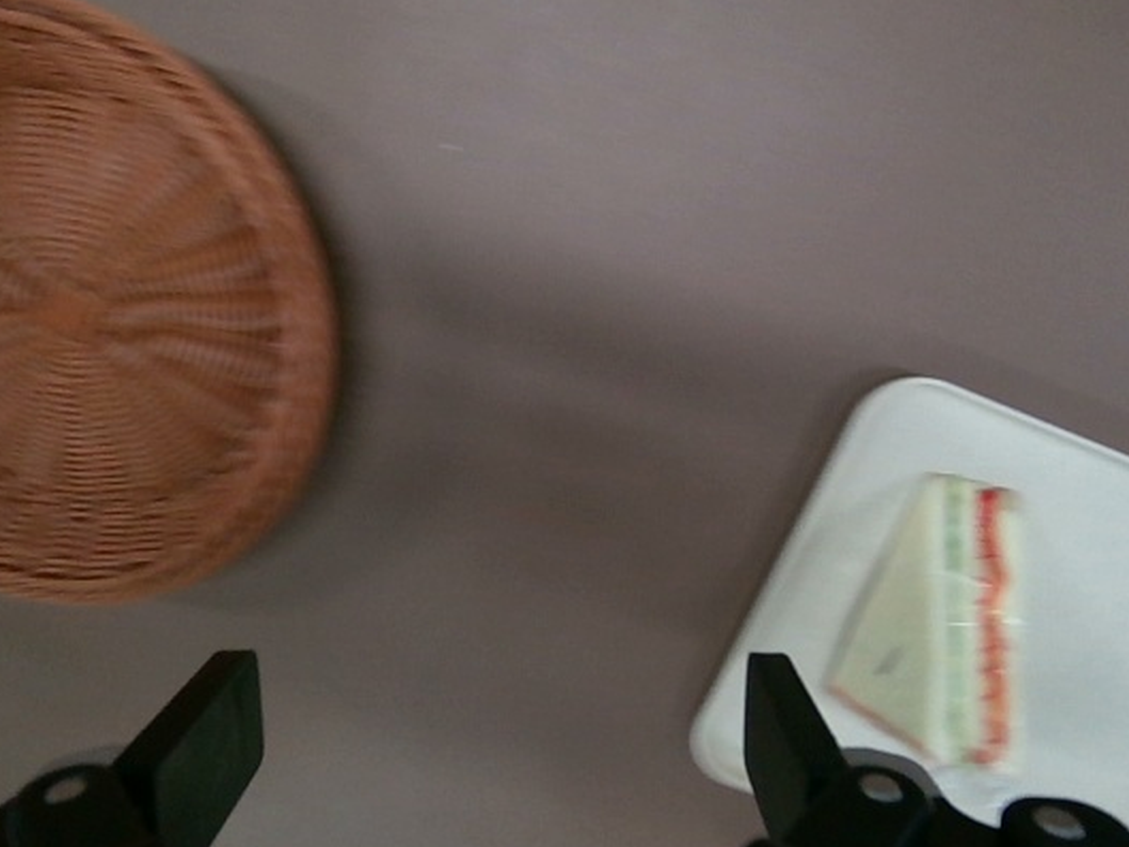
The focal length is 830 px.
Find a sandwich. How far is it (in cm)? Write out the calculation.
Position in the image: (933, 619)
Opposite edges: (922, 753), (925, 478)
Span in pixels = √((925 − 922)² + (753 − 478)²) = 275 px
Physical span ≈ 13.9 cm
Depth = focal length × physical span / span in pixels = 830 × 13.9 / 275 = 42.0 cm
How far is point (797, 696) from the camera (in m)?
0.129
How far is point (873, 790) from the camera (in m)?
0.102
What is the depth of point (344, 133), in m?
0.408
